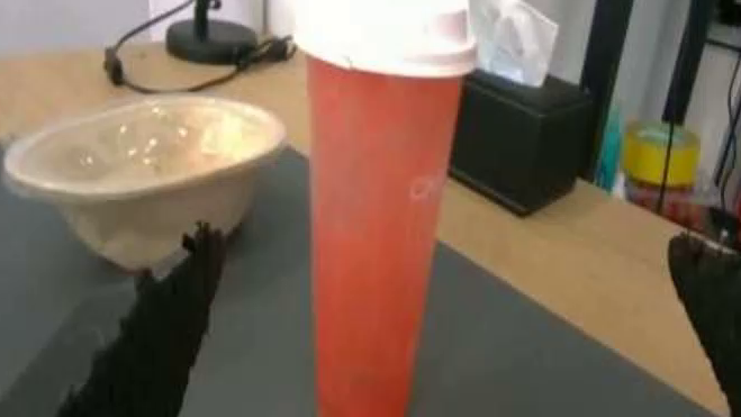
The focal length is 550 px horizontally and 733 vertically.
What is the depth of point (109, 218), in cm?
37.8
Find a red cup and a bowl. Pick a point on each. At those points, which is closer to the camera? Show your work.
Red cup: pixel (382, 127), depth ≈ 24.4 cm
Bowl: pixel (151, 146), depth ≈ 49.0 cm
Compare the depths: 24.4 < 49.0
Closer to the camera: red cup
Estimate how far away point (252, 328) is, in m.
0.423
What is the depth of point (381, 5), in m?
0.232
